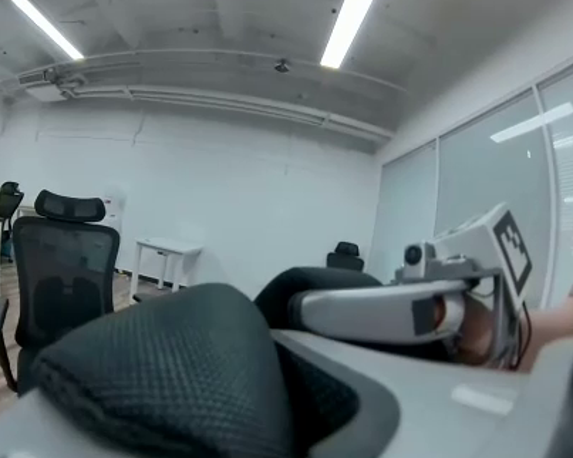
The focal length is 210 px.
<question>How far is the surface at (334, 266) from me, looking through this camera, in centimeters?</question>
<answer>300.1 cm or so.</answer>
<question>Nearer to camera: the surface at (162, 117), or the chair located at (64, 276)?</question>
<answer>The chair located at (64, 276) is closest.</answer>
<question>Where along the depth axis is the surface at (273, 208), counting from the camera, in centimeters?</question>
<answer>306.9 cm.</answer>
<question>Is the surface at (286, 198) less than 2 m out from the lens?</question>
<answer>no</answer>
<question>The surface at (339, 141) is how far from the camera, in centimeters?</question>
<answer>It's 326.9 cm away.</answer>
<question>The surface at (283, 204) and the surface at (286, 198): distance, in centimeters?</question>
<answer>Roughly 9.4 cm.</answer>
